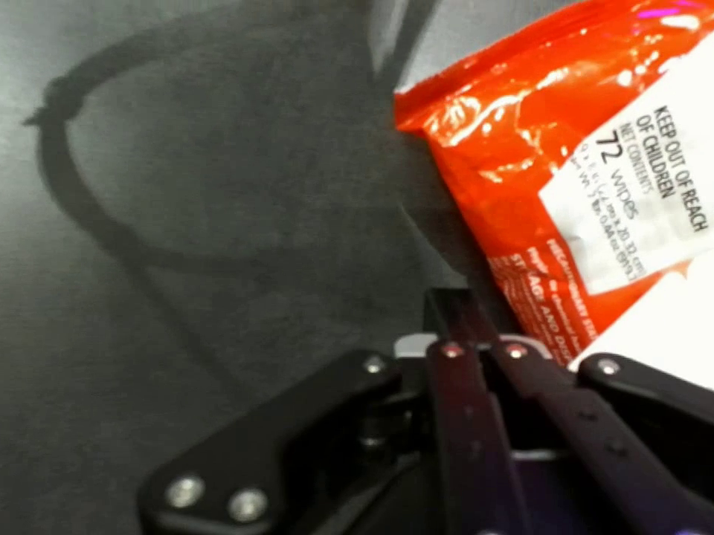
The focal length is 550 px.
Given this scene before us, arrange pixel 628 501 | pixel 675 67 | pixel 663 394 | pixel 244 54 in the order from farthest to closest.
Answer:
pixel 244 54 > pixel 675 67 > pixel 663 394 > pixel 628 501

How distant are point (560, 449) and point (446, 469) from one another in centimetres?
2.5

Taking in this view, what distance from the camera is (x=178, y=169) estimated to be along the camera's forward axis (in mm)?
172

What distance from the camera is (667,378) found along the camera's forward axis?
116mm

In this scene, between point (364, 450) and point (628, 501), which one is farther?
point (364, 450)

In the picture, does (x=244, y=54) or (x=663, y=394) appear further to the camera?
(x=244, y=54)

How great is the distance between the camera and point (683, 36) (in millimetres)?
151

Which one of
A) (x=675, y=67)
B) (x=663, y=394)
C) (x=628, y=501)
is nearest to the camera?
(x=628, y=501)

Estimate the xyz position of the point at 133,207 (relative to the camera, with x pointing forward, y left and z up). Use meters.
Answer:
(0.171, 0.070, 0.019)

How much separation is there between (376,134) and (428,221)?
0.114 feet

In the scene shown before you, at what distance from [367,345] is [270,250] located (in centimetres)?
4.7

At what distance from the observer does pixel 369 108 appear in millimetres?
181

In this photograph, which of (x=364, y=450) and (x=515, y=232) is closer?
(x=364, y=450)

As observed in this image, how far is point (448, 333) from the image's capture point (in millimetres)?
138

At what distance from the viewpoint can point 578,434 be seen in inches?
3.60

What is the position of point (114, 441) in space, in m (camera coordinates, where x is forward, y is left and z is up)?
(0.178, 0.079, -0.057)

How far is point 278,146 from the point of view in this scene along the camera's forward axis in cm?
17.7

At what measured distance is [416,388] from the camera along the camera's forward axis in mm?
121

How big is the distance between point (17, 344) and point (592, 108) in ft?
0.607

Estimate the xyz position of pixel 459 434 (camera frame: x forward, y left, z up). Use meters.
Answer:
(0.091, -0.017, -0.028)

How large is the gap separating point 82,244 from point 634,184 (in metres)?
0.167

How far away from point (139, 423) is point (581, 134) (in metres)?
0.163

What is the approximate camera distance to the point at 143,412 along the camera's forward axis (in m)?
0.178
